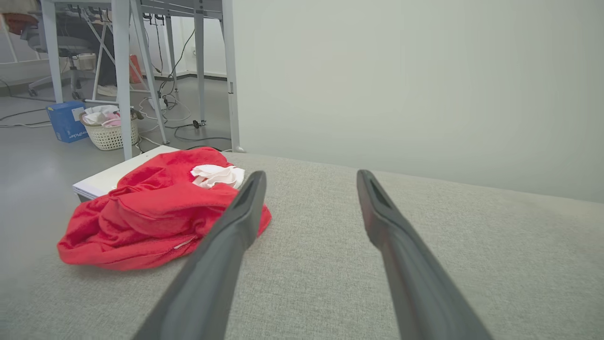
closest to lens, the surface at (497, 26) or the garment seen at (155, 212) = the garment seen at (155, 212)
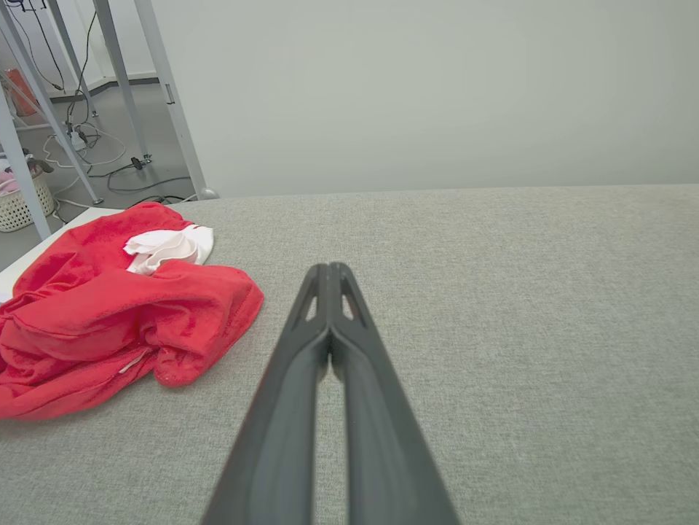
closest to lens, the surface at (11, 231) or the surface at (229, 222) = the surface at (229, 222)
